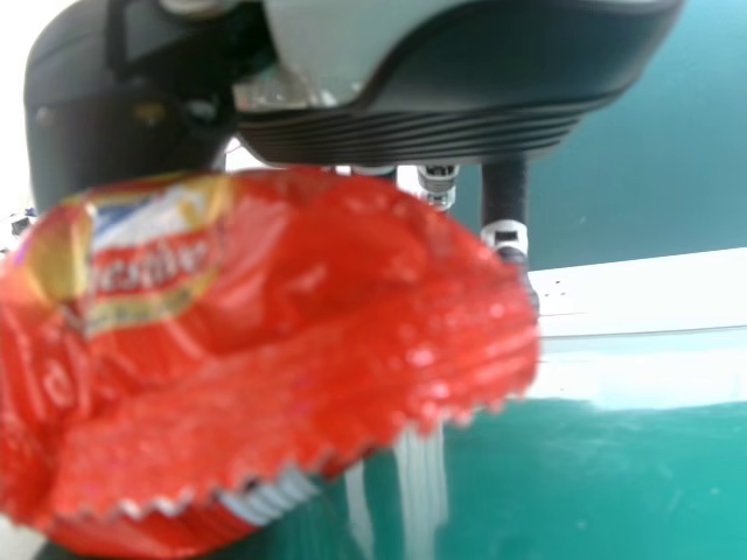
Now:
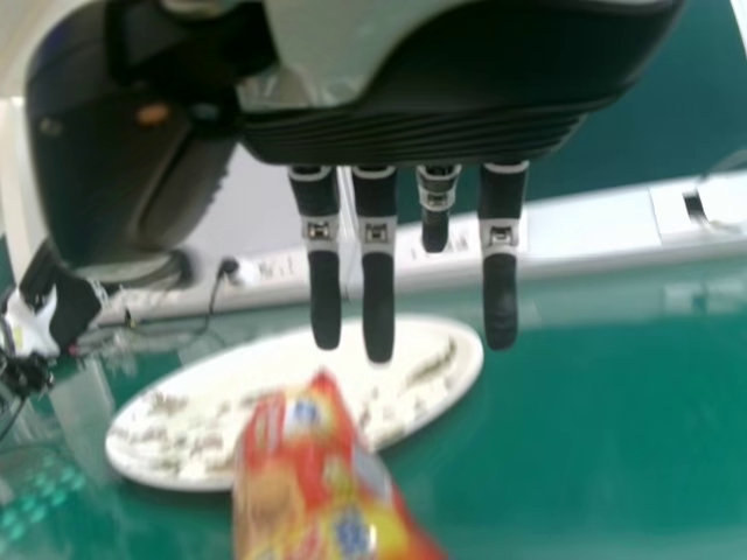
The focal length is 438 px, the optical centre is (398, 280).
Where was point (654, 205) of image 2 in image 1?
[730, 269]
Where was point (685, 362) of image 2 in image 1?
out of view
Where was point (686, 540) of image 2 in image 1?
out of view
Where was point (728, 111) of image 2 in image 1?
out of view
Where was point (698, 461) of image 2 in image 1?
out of view
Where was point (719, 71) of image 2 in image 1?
out of view
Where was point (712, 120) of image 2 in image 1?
out of view
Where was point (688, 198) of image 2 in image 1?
out of view
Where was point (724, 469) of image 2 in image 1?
out of view
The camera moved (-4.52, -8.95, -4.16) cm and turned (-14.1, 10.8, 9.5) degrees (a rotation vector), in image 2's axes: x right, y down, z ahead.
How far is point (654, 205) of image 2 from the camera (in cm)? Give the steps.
Same point in image 1: (730, 269)
Lens distortion: too large to triangulate
Estimated depth ≈ 53.6 cm
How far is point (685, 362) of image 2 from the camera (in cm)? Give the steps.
Same point in image 1: out of view, so can't triangulate
Estimated depth ≈ 24.7 cm
